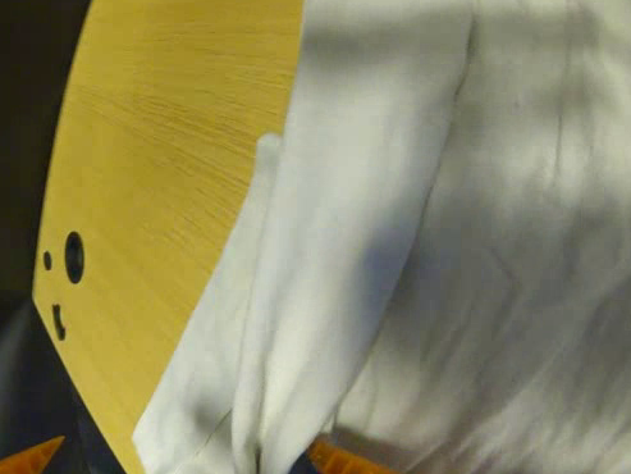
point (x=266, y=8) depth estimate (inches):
8.1
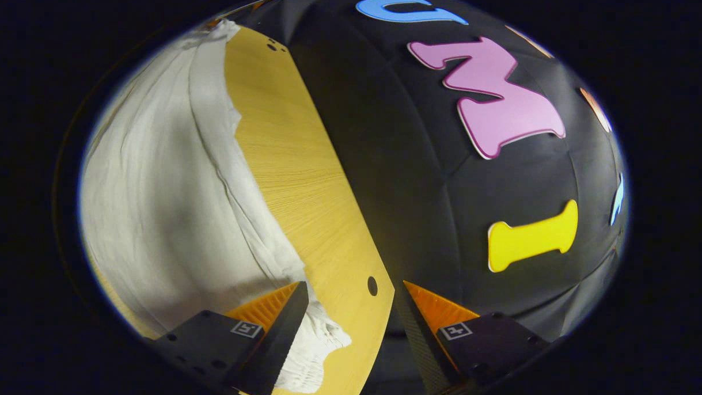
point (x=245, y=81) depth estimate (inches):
9.2
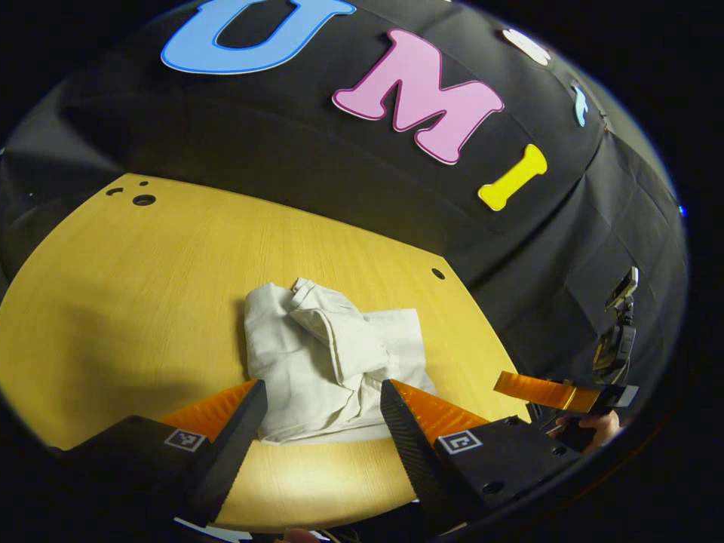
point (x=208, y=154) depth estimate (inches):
15.8
